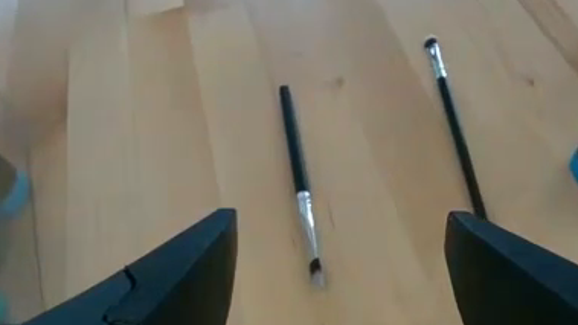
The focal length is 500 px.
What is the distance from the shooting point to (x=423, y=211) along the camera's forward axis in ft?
0.886

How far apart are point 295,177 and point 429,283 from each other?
0.093 meters

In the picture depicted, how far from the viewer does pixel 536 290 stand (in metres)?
0.072

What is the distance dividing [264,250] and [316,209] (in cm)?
3.7

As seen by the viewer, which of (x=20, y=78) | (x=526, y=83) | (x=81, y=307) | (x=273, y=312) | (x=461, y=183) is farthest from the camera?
(x=20, y=78)

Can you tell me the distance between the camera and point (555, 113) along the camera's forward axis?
29.3 cm

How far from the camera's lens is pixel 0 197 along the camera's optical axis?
28.8cm

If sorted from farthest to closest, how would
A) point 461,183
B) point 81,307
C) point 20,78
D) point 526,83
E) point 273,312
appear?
point 20,78 > point 526,83 > point 461,183 > point 273,312 > point 81,307

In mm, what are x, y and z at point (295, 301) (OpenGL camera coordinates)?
(3, -70, -253)

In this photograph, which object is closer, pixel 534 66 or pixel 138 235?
pixel 138 235

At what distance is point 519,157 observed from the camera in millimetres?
280

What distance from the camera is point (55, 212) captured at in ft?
0.980

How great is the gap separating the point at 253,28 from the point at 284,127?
0.097 metres

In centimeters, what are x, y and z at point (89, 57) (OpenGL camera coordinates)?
(-15.0, 7.9, -36.8)

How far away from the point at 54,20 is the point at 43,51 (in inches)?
1.35

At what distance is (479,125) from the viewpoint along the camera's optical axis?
29.5 centimetres

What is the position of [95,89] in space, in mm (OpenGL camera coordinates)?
(-137, 52, -350)

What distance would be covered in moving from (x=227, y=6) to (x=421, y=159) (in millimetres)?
197

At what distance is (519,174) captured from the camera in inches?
10.83

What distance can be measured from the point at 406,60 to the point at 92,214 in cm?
22.2

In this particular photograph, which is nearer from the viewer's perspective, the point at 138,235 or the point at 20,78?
the point at 138,235

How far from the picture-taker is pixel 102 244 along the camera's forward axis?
0.283 meters

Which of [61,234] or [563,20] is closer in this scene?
[61,234]
